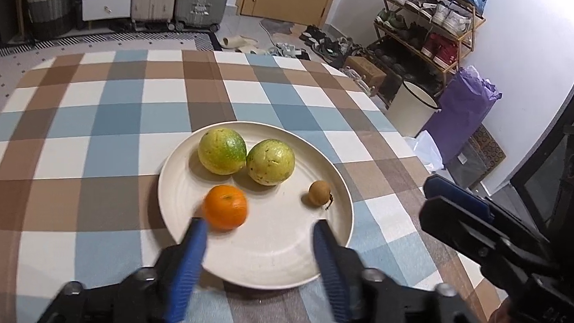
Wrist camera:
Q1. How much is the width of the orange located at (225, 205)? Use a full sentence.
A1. A gripper closing on the orange located at (225, 205) needs an opening of about 41 mm.

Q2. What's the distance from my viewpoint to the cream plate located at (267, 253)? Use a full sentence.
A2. From the look of it, the cream plate located at (267, 253) is 237 mm from the camera.

